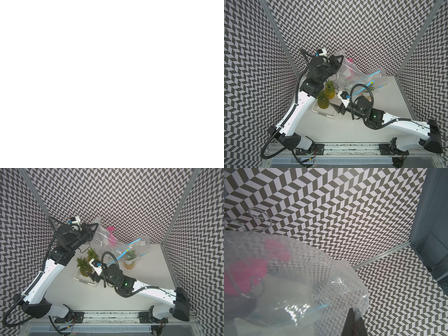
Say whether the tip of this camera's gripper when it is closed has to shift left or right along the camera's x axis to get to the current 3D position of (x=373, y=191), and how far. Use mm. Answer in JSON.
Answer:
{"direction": "right", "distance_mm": 142}

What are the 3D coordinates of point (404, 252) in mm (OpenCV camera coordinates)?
(575, 6, 716)

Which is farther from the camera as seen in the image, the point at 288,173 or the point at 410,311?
the point at 410,311

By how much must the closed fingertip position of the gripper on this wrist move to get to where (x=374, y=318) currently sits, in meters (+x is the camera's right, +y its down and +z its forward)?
(0.268, 0.399, 0.538)

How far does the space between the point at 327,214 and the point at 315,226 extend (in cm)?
8.6

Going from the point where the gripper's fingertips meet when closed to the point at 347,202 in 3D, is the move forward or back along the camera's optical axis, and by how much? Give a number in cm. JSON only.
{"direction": "forward", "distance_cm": 30.0}

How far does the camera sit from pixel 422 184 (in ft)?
1.258

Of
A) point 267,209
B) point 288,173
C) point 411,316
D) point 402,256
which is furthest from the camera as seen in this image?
point 402,256

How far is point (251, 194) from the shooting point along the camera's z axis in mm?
342

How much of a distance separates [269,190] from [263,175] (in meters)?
0.036

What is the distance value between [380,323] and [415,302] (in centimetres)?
27.6

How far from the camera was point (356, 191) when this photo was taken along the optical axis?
364 mm

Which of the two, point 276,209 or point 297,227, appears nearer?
point 276,209

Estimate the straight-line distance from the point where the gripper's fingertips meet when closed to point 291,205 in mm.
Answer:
395

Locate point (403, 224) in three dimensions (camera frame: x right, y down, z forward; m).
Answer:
(0.430, -0.162, 0.551)

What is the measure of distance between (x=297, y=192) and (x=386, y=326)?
853 mm

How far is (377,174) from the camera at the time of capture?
13.12 inches

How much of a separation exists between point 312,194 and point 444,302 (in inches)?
36.79

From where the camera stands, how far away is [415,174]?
1.144 ft

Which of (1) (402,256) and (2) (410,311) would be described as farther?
(1) (402,256)

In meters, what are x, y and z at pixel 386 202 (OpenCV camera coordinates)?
(0.234, -0.213, 0.416)

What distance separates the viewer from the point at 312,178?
0.324 metres

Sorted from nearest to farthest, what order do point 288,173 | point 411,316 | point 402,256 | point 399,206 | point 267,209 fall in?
point 288,173, point 267,209, point 399,206, point 411,316, point 402,256

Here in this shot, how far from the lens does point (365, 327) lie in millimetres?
60

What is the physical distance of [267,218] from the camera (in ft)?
1.337

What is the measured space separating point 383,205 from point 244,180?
1.627 feet

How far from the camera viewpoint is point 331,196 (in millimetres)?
366
